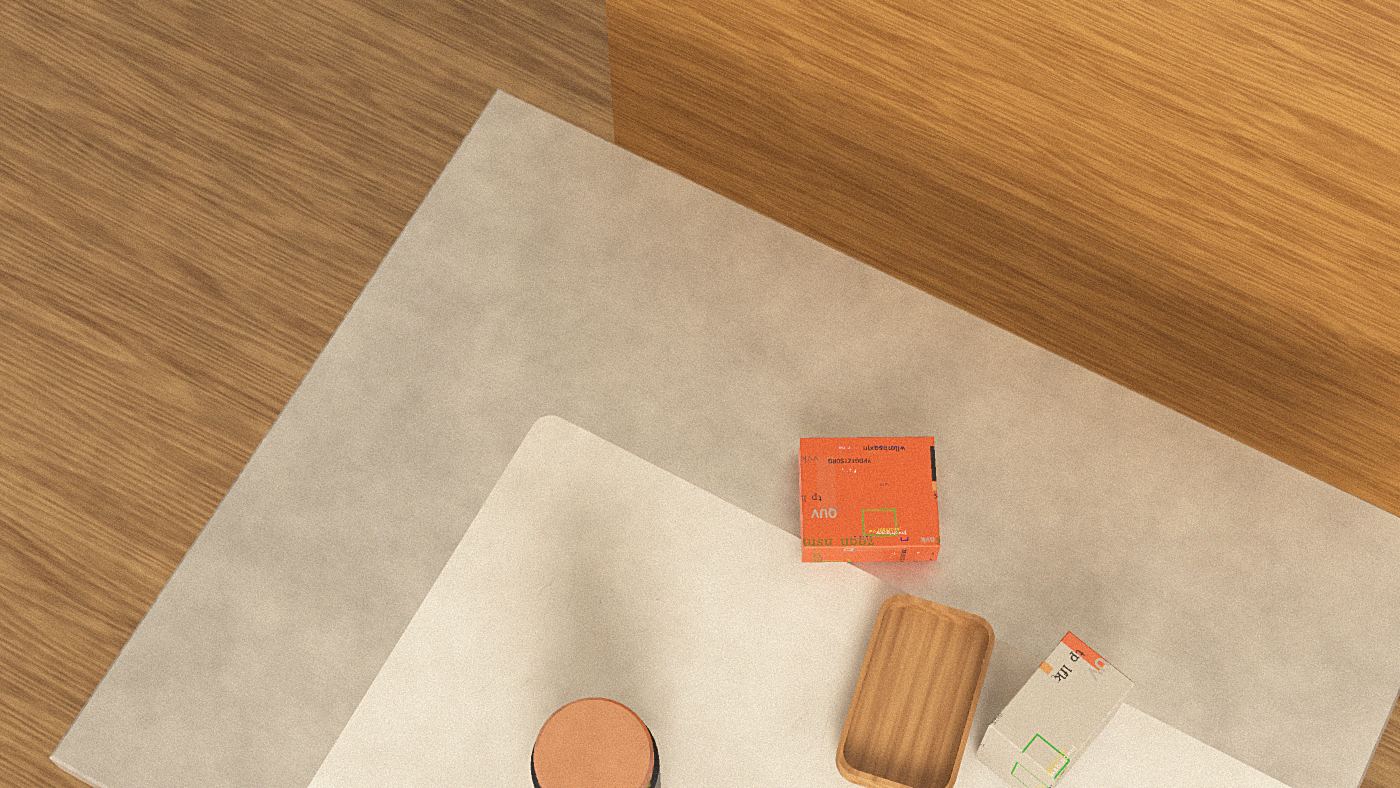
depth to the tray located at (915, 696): 4.6 ft
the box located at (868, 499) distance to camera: 4.6 ft
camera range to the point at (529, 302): 4.9 ft
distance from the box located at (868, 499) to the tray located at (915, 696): 0.4 ft
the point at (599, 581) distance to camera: 4.7 ft
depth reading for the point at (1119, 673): 4.3 ft
